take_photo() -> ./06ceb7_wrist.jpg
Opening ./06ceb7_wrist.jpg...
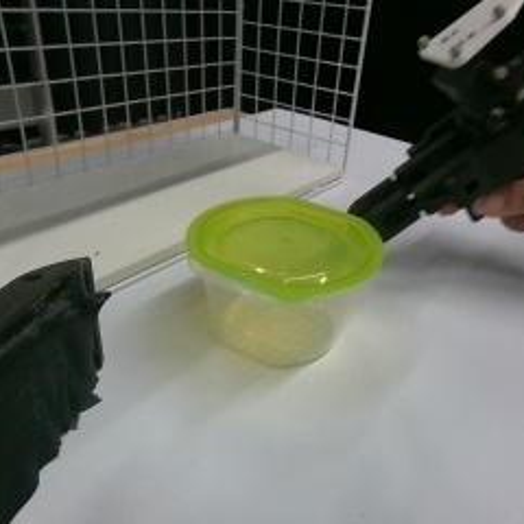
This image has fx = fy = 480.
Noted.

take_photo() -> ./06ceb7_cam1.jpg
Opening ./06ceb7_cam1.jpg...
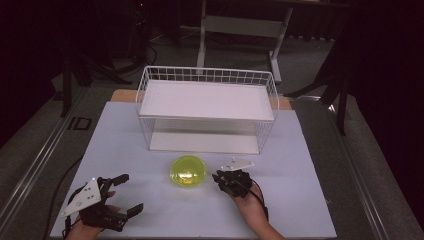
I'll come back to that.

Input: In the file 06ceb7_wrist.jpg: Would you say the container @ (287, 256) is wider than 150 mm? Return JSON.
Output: {"answer": false}
